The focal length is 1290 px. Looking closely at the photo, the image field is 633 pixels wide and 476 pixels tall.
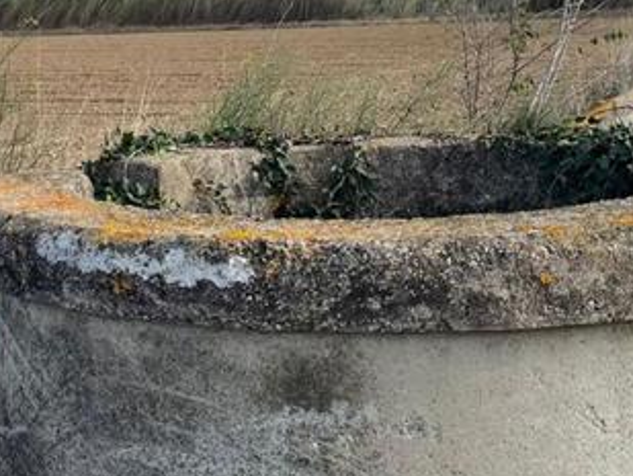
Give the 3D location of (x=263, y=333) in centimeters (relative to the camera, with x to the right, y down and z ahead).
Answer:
(-8, 14, 188)

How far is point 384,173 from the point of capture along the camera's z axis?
10.9 feet

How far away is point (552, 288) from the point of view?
1838 millimetres

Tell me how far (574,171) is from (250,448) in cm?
149

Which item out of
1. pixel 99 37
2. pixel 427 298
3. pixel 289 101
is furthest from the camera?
pixel 99 37

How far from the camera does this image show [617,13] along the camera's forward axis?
50.4 feet

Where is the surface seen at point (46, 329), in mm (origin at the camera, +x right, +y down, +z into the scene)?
(-444, 150, 2104)

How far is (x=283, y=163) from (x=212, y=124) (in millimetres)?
2660

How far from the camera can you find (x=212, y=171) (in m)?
3.29

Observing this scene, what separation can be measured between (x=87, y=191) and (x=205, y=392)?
1.03m

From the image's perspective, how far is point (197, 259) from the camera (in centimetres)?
188

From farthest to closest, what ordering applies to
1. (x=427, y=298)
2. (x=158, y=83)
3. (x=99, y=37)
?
(x=99, y=37) > (x=158, y=83) > (x=427, y=298)

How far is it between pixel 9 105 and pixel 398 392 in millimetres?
3832

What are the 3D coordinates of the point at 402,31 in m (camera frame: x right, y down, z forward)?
(2.58, -6.23, 39.04)

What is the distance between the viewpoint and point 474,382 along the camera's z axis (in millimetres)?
1864

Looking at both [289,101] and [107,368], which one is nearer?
[107,368]

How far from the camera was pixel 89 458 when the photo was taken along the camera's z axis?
208 centimetres

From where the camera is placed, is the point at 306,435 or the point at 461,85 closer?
the point at 306,435

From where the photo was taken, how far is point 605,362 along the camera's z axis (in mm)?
1906

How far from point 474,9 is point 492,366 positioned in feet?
18.7

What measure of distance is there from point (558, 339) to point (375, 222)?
1.11ft

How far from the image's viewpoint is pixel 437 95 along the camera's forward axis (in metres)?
7.58

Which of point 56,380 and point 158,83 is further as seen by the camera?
point 158,83
